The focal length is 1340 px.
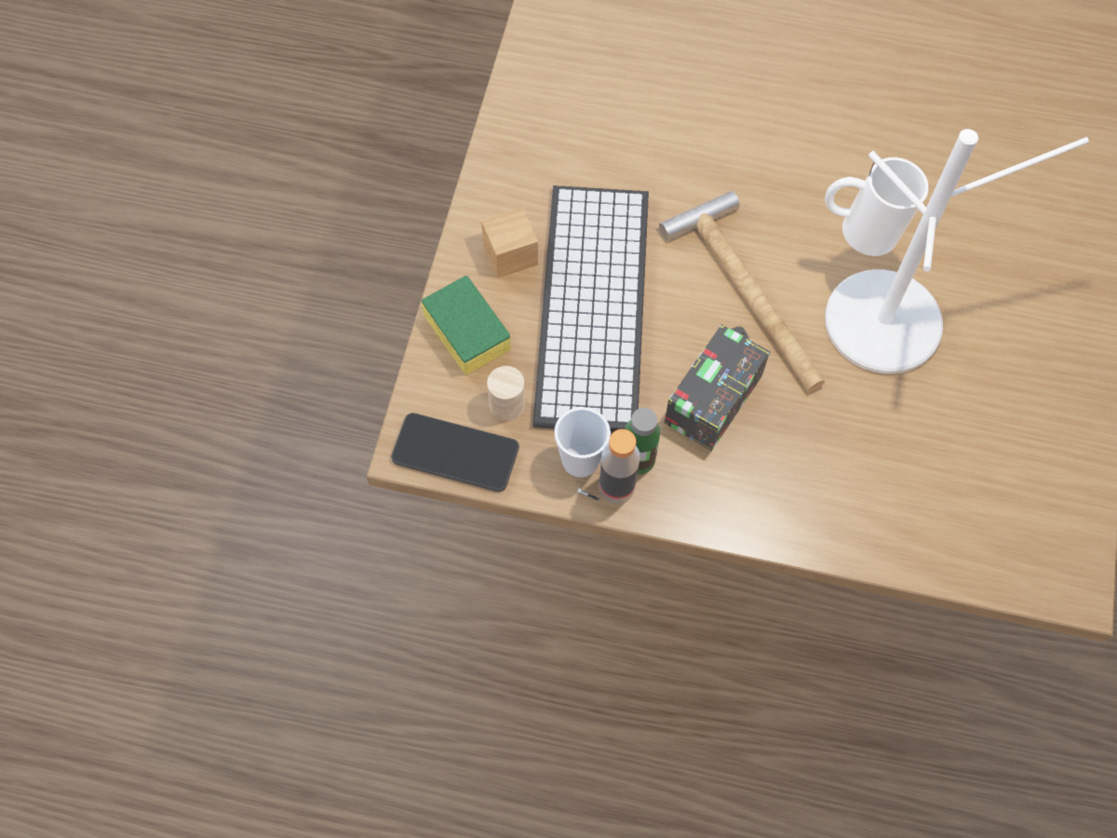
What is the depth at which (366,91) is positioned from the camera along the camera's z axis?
9.649 feet

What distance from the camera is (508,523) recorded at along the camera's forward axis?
98.89 inches

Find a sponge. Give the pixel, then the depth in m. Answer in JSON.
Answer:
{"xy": [466, 324], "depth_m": 1.690}

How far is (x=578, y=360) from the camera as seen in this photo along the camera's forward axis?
5.555ft

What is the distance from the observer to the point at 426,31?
9.892 feet

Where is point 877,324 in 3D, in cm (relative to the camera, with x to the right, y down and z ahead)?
(41.0, -12.2, 172.3)

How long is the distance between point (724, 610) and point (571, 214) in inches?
37.26

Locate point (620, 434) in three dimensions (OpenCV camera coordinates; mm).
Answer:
(70, 17, 1521)

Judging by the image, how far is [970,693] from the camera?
238.2 cm

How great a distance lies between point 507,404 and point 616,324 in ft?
0.625

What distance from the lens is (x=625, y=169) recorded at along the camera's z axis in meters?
1.839

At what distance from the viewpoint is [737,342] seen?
164.9 centimetres

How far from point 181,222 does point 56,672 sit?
0.960 m

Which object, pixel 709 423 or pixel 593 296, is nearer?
pixel 709 423

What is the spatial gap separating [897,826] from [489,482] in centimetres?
111.6

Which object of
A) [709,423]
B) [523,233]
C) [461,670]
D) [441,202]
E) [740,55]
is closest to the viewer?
[709,423]

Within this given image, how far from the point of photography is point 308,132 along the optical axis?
2.892 metres

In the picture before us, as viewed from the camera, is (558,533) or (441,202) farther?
(441,202)

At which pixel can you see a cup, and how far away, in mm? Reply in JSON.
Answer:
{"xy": [581, 439], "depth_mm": 1650}
